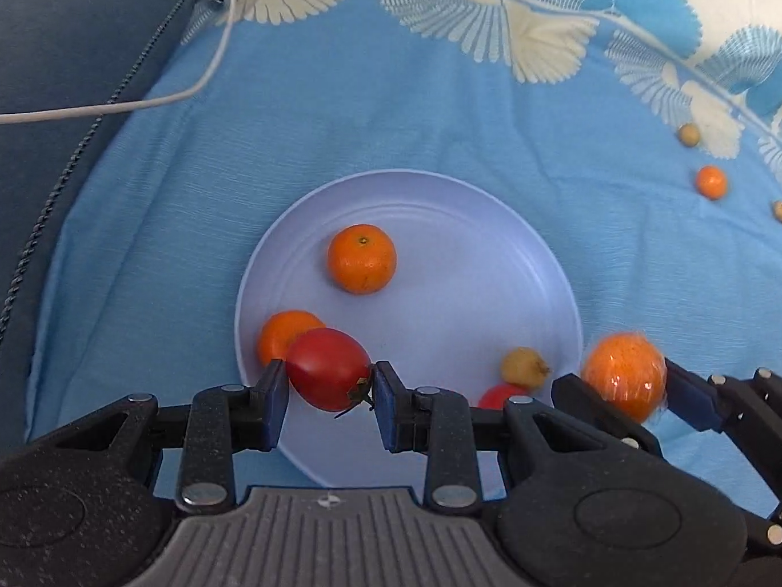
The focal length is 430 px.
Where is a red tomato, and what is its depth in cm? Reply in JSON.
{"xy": [326, 368], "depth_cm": 13.0}
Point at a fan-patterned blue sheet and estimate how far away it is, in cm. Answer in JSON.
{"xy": [344, 125], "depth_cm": 30.0}
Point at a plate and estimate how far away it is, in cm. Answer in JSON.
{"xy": [458, 205], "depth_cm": 25.7}
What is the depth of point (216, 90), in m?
0.312
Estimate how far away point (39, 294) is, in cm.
21.7
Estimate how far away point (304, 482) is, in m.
0.193
